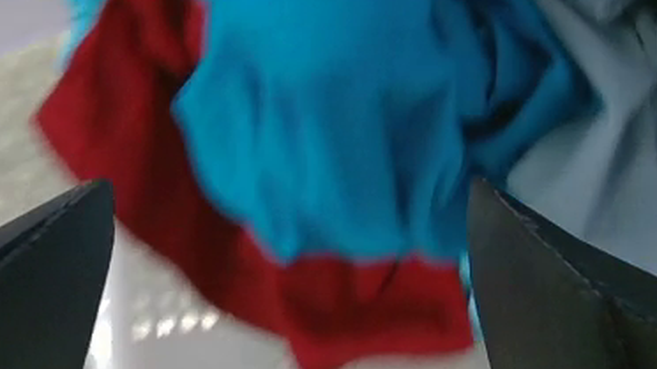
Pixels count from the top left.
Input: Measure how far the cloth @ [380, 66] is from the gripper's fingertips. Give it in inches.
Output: Roughly 1.8 inches
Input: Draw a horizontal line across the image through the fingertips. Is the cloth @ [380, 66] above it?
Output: Yes
